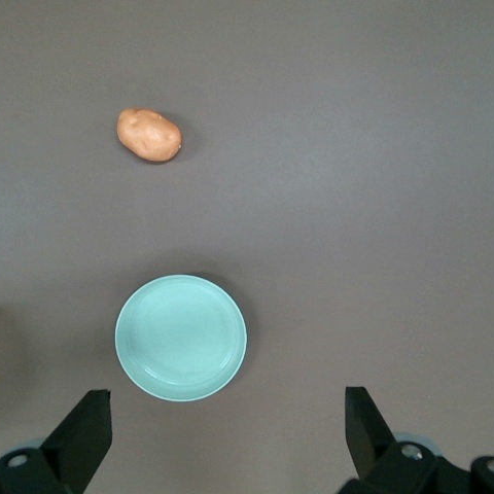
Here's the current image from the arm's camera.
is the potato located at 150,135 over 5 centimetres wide Yep.
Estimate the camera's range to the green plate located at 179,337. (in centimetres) 61.9 centimetres.
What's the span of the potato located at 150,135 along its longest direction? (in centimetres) 9.3 centimetres.
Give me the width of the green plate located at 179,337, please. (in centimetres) 19.9 centimetres.
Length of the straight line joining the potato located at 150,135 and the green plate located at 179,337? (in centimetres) 30.4 centimetres.
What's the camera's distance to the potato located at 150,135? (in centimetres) 54.3 centimetres.
